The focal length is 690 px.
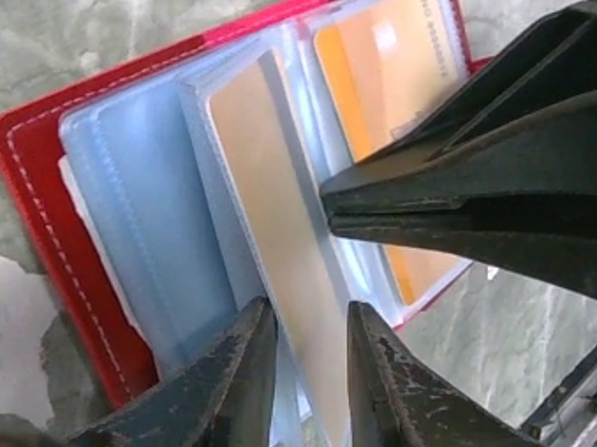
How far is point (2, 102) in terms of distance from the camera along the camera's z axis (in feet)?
0.441

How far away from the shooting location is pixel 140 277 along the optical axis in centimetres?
14.4

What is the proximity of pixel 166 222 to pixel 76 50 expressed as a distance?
0.132 ft

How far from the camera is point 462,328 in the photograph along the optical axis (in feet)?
0.814

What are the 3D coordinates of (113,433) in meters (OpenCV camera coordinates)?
(-0.022, 0.026, 0.084)

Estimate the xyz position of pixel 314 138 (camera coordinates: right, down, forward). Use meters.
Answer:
(0.004, -0.022, 0.180)

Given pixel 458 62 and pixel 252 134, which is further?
pixel 458 62

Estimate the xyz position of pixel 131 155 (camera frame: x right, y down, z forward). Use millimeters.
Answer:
(-34, -14, 141)

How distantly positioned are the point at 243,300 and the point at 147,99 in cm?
5.0

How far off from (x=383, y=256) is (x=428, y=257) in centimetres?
2.1

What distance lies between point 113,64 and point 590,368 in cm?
31.2

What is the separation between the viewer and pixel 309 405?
179mm

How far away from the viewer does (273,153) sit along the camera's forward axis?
16.0cm

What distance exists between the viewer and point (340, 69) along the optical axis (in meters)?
0.185

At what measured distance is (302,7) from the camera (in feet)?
0.595

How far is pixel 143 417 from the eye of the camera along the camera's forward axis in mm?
91

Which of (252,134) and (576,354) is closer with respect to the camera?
(252,134)

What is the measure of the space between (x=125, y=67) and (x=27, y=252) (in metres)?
0.045

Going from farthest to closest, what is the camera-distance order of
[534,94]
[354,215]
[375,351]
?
[354,215] > [534,94] > [375,351]

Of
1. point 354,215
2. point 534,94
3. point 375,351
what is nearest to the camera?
point 375,351

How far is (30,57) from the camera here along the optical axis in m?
0.138

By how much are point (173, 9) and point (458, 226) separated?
3.22 inches
